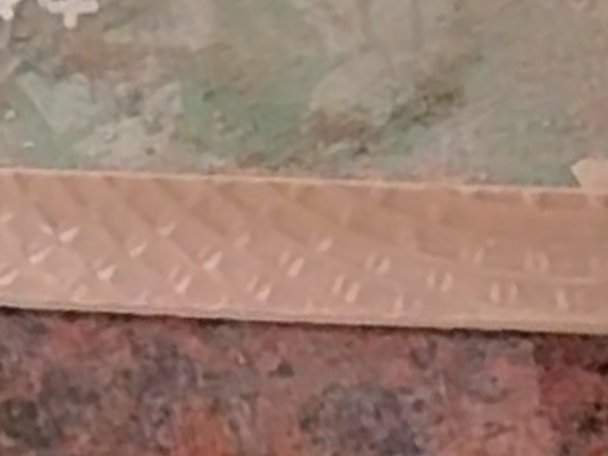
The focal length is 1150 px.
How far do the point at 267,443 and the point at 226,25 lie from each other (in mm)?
174

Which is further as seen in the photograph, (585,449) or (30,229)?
(30,229)

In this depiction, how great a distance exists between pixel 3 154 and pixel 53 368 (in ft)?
0.33

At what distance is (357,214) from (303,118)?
2.46 inches

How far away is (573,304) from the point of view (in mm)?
341

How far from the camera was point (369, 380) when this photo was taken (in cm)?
34.3

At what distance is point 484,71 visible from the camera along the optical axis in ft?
1.35

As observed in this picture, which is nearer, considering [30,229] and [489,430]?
[489,430]

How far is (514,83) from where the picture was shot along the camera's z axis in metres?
0.41

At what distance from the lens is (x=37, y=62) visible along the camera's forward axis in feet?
1.43

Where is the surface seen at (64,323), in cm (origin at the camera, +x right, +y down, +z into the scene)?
(-7.4, 2.9, 36.1)

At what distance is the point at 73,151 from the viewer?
16.36 inches

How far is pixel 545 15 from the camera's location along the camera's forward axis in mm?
423

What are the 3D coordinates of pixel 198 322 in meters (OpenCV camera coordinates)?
(-0.032, 0.029, 0.357)

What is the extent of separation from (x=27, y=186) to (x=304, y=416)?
0.12 m

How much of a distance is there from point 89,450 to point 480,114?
174 millimetres

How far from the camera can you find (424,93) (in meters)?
0.41

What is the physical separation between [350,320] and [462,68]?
11.6cm

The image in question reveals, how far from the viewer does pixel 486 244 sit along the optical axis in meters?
0.35

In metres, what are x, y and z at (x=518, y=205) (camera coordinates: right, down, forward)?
(0.067, -0.007, 0.359)
